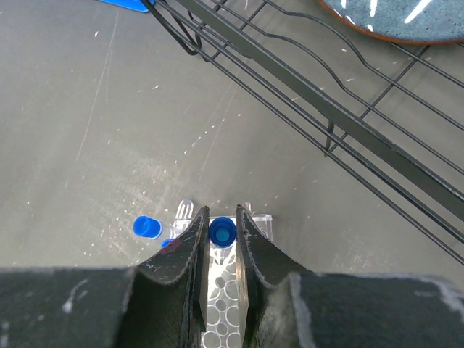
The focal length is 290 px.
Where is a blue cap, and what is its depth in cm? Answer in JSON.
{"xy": [222, 230], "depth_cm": 12.9}
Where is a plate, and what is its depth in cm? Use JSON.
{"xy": [396, 21], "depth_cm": 20.6}
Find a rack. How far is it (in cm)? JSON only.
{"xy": [378, 104], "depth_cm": 23.9}
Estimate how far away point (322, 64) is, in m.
0.254
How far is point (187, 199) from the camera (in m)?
0.270
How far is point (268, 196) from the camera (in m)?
0.252
